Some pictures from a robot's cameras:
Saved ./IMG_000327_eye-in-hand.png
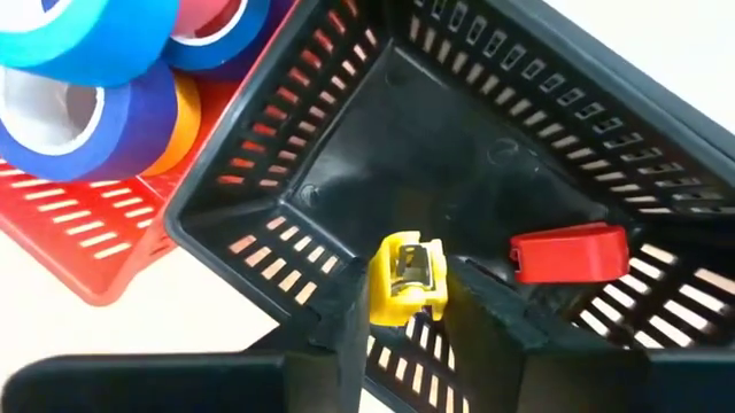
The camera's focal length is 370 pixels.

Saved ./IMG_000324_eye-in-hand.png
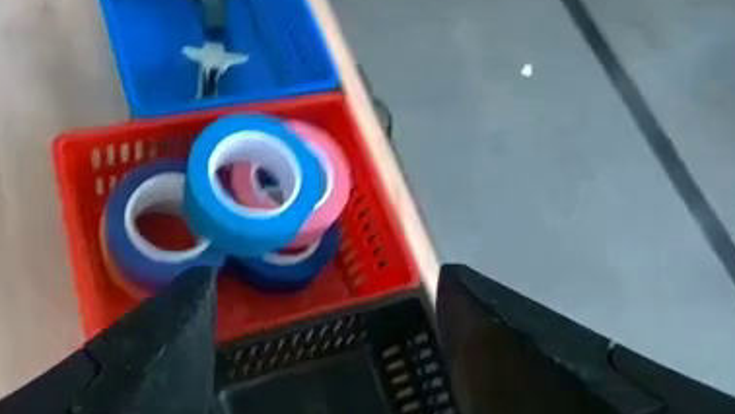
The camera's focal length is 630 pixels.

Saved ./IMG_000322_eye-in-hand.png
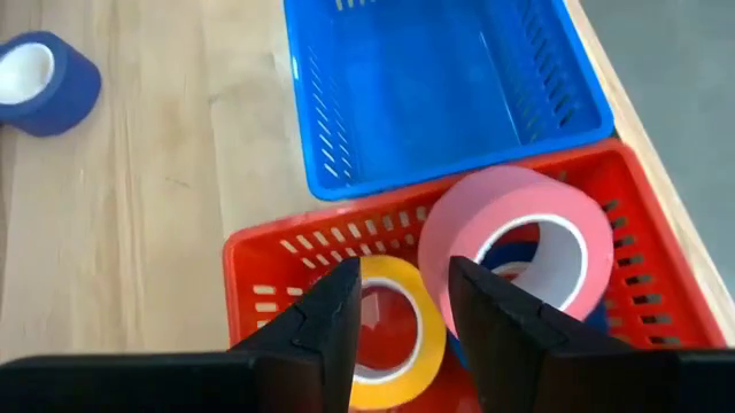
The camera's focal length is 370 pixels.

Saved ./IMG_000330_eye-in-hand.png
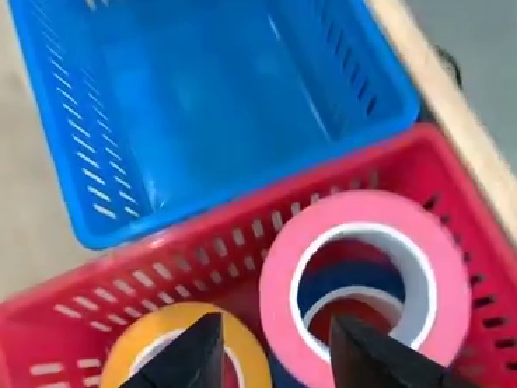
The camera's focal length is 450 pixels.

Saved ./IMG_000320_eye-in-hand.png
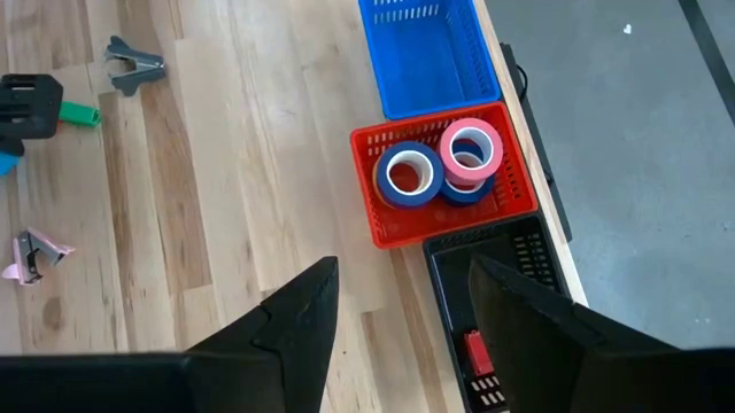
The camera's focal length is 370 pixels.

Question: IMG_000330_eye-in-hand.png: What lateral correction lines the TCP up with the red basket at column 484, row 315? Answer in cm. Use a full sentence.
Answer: The TCP must translate sideways to align with the red basket at column 484, row 315, by 6.6 cm to the right.

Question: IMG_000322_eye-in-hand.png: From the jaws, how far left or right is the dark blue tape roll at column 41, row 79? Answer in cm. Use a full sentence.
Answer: The lateral move that lines the hand up with the dark blue tape roll at column 41, row 79 is 21.7 cm to the left.

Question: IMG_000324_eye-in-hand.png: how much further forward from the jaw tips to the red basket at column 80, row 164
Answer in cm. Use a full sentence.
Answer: Depth-wise, along the approach, the red basket at column 80, row 164 lies in front of the fingers by 18.9 cm.

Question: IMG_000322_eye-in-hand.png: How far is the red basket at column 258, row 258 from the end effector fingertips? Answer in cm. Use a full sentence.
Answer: From the fingertips, the distance to the red basket at column 258, row 258 comes to 6.9 cm.

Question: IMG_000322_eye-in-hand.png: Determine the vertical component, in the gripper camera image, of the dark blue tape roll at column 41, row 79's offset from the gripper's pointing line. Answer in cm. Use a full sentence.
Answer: Seen from the wrist camera, the dark blue tape roll at column 41, row 79 sits off the gripper axis vertically, at 5.0 cm up.

